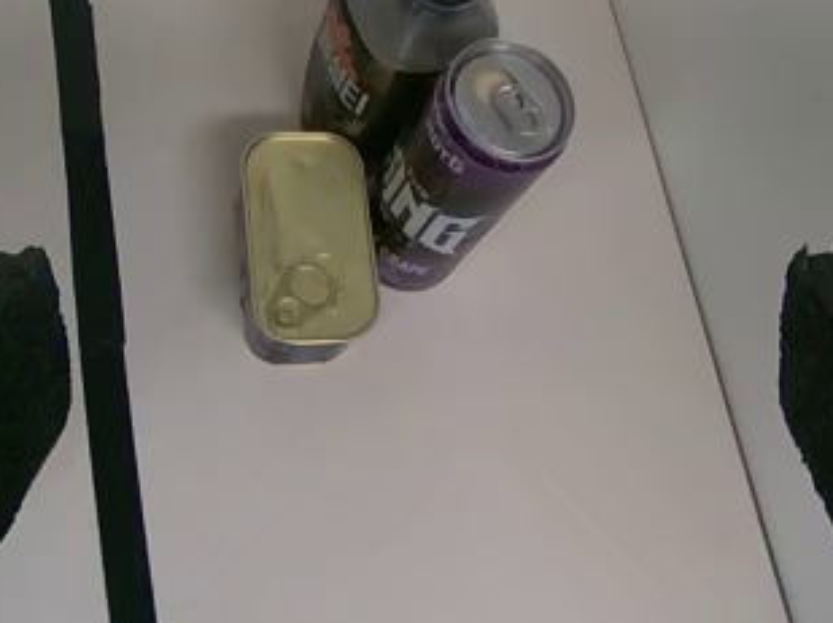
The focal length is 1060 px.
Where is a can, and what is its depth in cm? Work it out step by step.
Pixel: (502, 114)
Edge pixels: (416, 125), (505, 208)
Size in pixels = √((505 − 416)² + (208 − 125)²) = 122 px
Actual size ≈ 5.0 cm
Depth = focal length × actual size / size in pixels = 1060 × 5.0 / 122 = 43.4 cm
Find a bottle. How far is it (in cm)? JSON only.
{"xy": [405, 9], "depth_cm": 43.4}
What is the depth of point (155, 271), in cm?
49.2
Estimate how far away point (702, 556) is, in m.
0.533
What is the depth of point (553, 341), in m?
0.551
